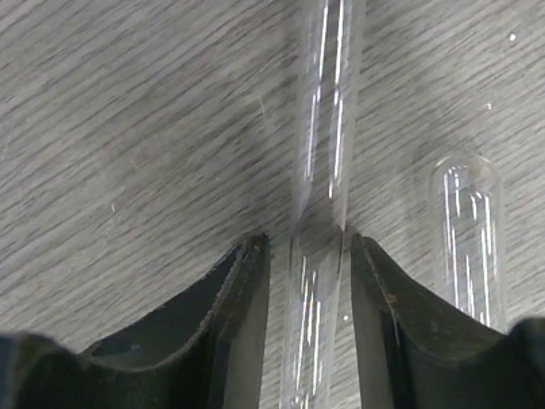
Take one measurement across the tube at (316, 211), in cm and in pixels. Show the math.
True size ≈ 1.5 cm
Endpoints: (292, 210), (346, 213)
Apparent size = √((346 - 292)² + (213 - 210)²) = 54 px
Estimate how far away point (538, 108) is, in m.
0.145
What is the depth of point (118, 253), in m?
0.150
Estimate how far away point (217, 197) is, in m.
0.147
